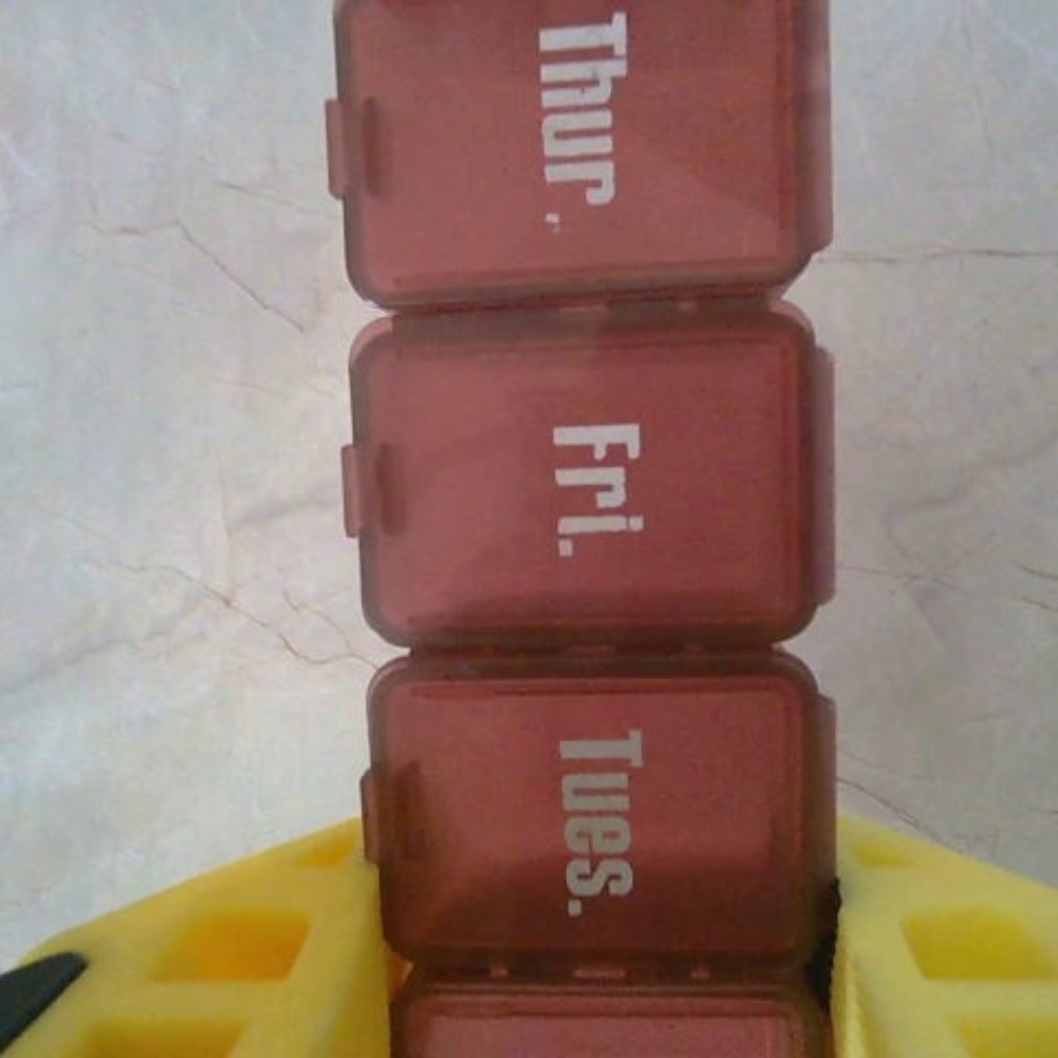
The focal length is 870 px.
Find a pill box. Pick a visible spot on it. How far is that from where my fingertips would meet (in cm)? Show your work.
Where the fingertips would meet: at (603, 858), depth: about 9.3 cm
Pill box: at (558, 148), depth: about 6.9 cm
Forward = object depth - fingertip depth = 6.9 - 9.3 = -2.4 cm
Right of the fingertips: about -0.4 cm
Down from the fingertips: about -6.6 cm
Straight-line distance = sqrt(forward^2 + right^2 + down^2) = sqrt((-2.4)^2 + (-0.4)^2 + (-6.6)^2) = 7.0 cm
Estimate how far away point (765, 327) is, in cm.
6.9
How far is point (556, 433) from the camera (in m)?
0.07
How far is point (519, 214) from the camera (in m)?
0.07
